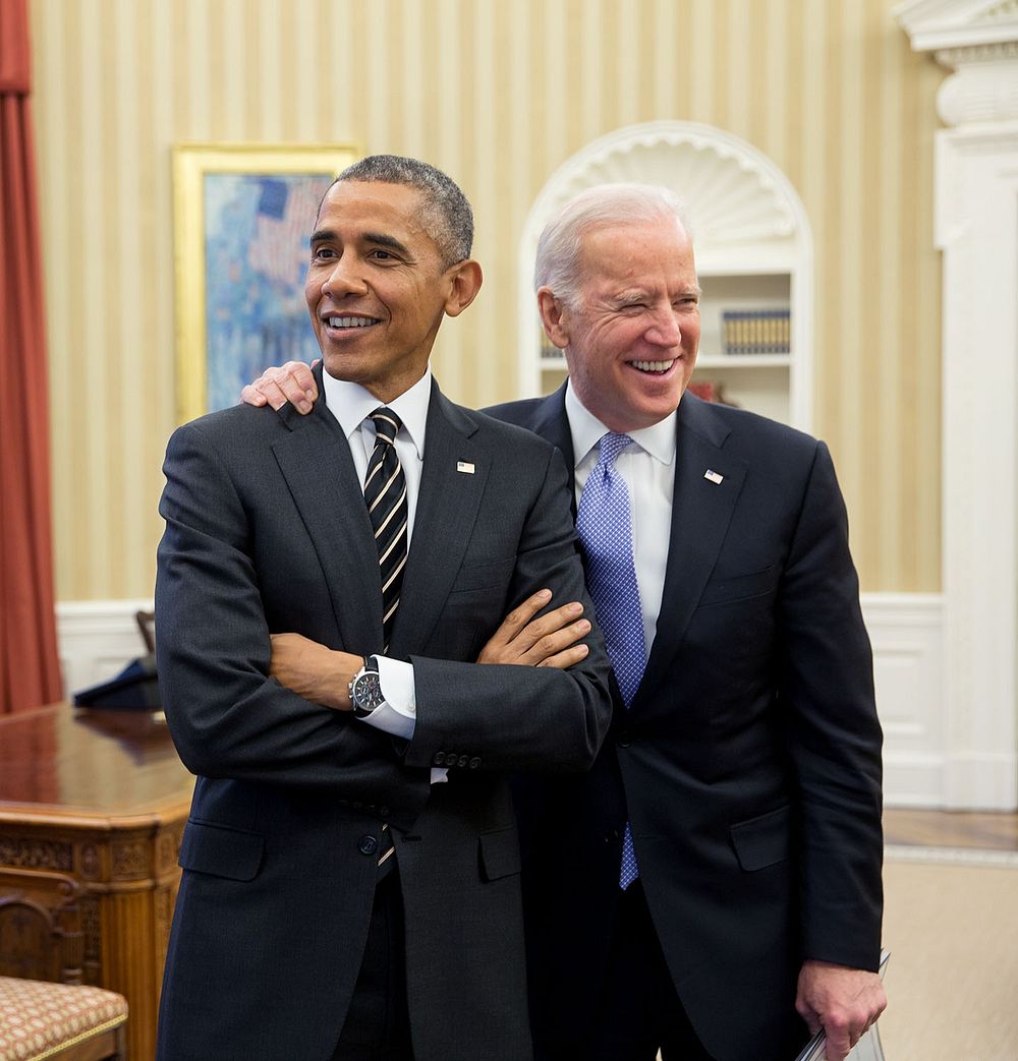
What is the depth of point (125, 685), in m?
4.320
